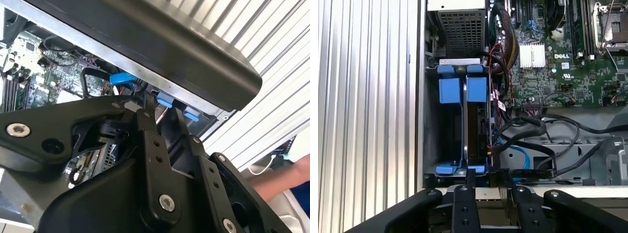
Q1. how far away is the disk at pixel x=476, y=127 from the camera in this shot
Measure in millimeters. Just the number.
A1. 203

Q2. So how far away from us is the spot at x=391, y=50 in this picture? Measure in millimeters. Just the number.
A2. 380

Q3. Report the depth value at the spot at x=498, y=134. Measure in millimeters. Just the number.
A3. 219

Q4. How far away does the spot at x=584, y=98 sit from the point where this was shot? Measure in millimeters. Just the number.
A4. 338

Q5. Camera-to-spot at x=332, y=27 range? Measure in millimeters. Just the number.
A5. 388

Q6. What is the distance between the camera and the spot at x=377, y=141? Measure in millimeters. Just the number.
A6. 357

